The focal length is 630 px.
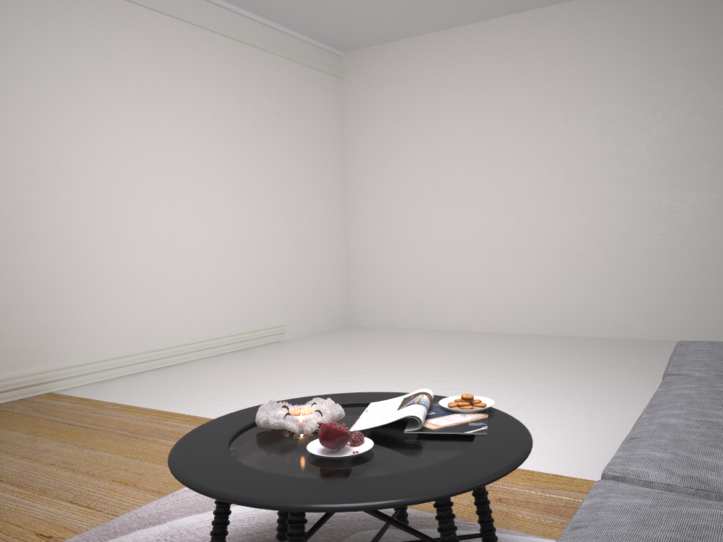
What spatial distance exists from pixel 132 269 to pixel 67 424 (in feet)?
5.47

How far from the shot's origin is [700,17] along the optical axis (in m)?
5.40

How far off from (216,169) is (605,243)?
3677mm

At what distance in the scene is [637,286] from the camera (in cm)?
579

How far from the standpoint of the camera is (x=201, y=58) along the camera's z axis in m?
5.51

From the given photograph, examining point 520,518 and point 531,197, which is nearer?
point 520,518

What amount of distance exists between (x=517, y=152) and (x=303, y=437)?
5.15m

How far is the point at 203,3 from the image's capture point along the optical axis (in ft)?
18.2

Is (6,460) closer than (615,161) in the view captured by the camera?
Yes

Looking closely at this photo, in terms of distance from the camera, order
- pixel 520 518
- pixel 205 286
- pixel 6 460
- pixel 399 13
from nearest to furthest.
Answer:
pixel 520 518, pixel 6 460, pixel 205 286, pixel 399 13

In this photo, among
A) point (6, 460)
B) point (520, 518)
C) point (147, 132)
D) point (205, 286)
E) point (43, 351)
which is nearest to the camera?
point (520, 518)

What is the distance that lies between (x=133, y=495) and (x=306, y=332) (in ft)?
14.2

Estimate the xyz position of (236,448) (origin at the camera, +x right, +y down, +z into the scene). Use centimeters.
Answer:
(-39, 46, 161)

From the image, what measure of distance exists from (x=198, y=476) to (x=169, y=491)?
123cm

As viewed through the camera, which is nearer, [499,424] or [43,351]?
[499,424]

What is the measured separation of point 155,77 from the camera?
509 cm

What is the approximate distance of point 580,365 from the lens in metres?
4.68

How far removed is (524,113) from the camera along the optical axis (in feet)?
20.5

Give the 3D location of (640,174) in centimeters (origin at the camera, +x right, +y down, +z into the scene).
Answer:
(233, -89, 572)

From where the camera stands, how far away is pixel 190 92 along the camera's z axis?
5.40 metres

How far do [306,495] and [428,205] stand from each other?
18.8 feet

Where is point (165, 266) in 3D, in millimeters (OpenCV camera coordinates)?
(-1825, -44, 5167)

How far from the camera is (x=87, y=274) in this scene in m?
4.57
